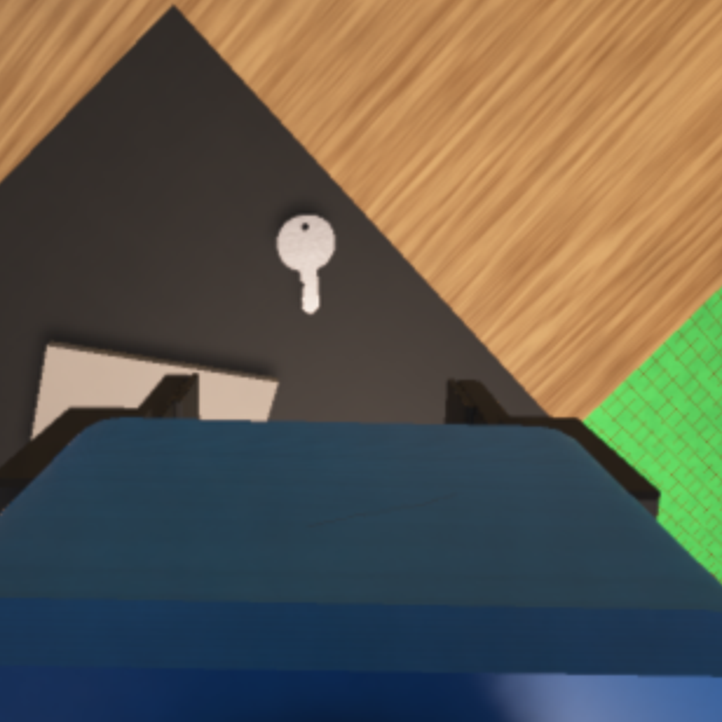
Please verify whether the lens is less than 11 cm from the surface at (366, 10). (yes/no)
No
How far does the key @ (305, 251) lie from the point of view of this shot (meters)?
Roughly 0.239 m
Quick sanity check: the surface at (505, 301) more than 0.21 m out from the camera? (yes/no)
Yes
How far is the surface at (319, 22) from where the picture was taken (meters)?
Roughly 0.194 m
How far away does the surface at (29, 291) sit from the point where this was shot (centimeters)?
Roughly 21.7 cm
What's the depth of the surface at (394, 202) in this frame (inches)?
Roughly 9.5 in
